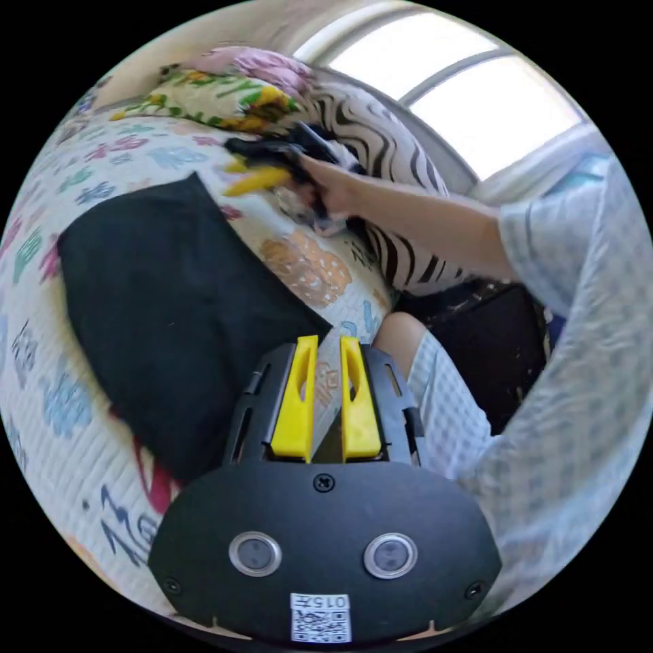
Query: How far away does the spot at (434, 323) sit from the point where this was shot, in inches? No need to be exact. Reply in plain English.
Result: It's roughly 19 inches from the lens.
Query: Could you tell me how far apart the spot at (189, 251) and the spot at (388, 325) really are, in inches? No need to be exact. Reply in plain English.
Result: Looks like 15 inches.
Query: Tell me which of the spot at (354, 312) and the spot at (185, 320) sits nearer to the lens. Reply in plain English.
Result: That would be the spot at (185, 320).
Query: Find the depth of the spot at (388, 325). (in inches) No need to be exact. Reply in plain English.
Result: About 15 inches from the camera.
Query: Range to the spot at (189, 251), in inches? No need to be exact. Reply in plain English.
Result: It's about 8 inches away.
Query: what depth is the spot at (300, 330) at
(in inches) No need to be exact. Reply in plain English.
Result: 10 inches.
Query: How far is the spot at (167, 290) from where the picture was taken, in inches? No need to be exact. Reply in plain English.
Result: 6 inches, roughly.
